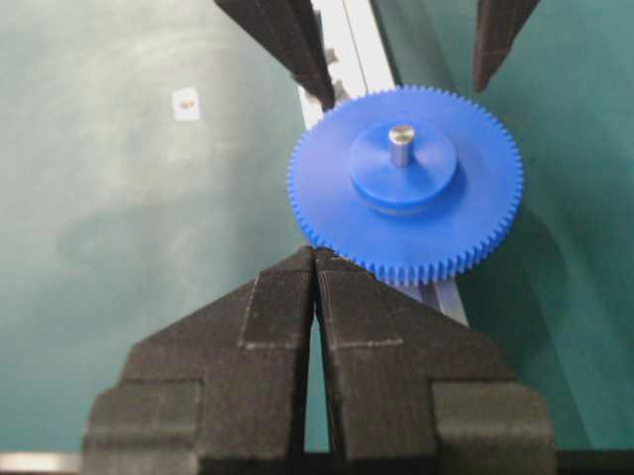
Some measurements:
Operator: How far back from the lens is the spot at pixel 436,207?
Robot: 0.301 m.
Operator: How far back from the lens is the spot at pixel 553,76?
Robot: 0.409 m.
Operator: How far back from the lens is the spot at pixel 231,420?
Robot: 0.078 m.
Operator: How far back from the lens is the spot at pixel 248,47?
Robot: 0.460 m.
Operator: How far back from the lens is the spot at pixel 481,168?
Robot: 0.306 m.
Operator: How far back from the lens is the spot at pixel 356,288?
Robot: 0.120 m.
